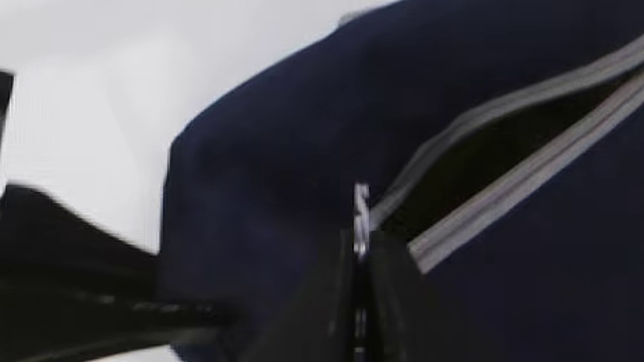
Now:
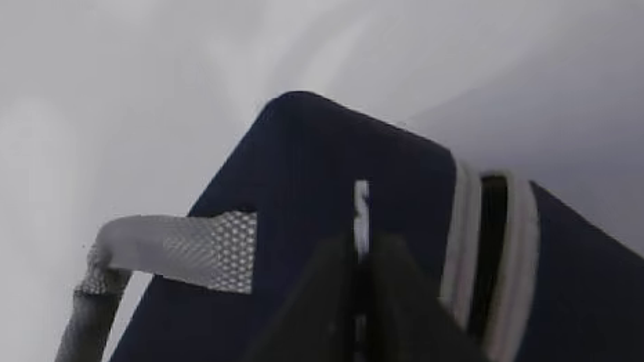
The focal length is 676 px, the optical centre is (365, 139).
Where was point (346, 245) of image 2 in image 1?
on the gripper
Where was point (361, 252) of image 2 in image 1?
on the gripper
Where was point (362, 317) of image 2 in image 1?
on the gripper
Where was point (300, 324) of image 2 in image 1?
on the gripper
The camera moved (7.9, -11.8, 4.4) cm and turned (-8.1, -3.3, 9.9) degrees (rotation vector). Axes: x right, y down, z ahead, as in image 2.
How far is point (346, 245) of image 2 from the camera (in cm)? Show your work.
Same point in image 1: it moves with the camera, so can't triangulate
Estimated depth ≈ 11.2 cm
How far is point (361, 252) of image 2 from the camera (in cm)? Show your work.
Same point in image 1: it moves with the camera, so can't triangulate
Estimated depth ≈ 11.0 cm
